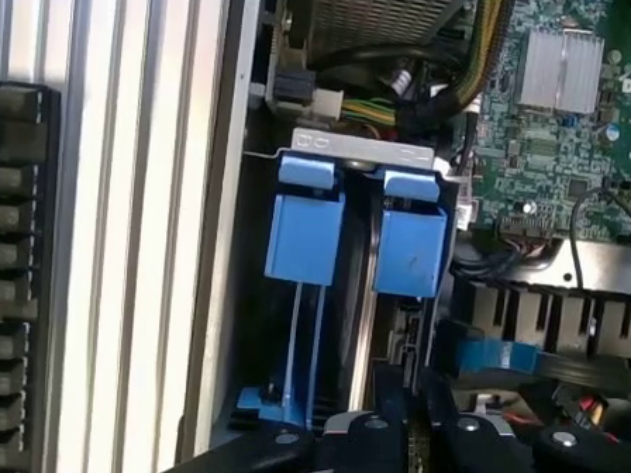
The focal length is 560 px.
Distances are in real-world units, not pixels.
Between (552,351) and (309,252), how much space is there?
0.456 feet

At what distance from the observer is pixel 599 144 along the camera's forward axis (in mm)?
307

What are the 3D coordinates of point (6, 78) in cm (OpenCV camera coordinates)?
(-17.2, -8.9, 32.2)

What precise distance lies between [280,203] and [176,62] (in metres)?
0.190

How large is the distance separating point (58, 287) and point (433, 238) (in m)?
0.250

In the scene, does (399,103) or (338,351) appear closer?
(338,351)

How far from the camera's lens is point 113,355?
1.133ft

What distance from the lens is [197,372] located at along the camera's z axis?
16.5 centimetres

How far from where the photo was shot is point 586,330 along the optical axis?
0.800ft

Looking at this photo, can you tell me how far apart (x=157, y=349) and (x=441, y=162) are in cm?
20.5

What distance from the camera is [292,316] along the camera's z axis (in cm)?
21.0

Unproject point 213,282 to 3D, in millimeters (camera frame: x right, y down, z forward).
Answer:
(-28, 13, 161)

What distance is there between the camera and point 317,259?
174 mm

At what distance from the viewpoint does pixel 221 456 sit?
0.322ft

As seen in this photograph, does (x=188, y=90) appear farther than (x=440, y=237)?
Yes

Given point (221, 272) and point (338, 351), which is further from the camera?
point (338, 351)

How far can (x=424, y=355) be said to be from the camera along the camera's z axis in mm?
190
